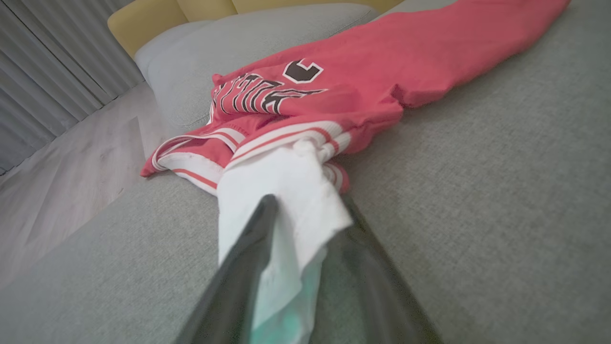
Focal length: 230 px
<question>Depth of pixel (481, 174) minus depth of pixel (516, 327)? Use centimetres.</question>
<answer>3.6 cm</answer>
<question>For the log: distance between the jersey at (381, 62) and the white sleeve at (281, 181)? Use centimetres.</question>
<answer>13.2 cm</answer>
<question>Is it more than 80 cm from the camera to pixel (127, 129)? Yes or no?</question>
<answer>yes</answer>
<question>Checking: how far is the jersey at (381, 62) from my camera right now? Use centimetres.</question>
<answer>17.4 cm</answer>
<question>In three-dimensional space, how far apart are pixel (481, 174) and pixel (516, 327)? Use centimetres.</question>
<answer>6.6 cm</answer>
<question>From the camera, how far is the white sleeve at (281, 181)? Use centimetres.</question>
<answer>10.8 cm</answer>
